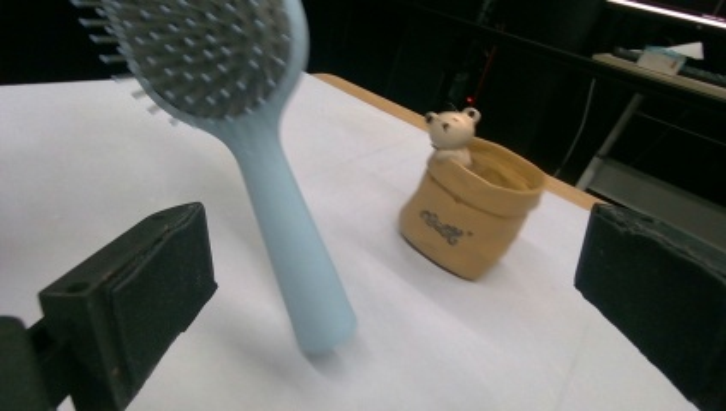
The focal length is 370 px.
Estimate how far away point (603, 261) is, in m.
0.080
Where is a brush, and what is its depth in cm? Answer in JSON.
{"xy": [213, 55], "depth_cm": 14.0}
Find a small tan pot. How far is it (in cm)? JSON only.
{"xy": [470, 204], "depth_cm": 23.4}
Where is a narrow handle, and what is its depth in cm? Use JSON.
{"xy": [321, 314], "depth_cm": 17.1}
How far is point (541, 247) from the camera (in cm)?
31.7
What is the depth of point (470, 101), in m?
1.877
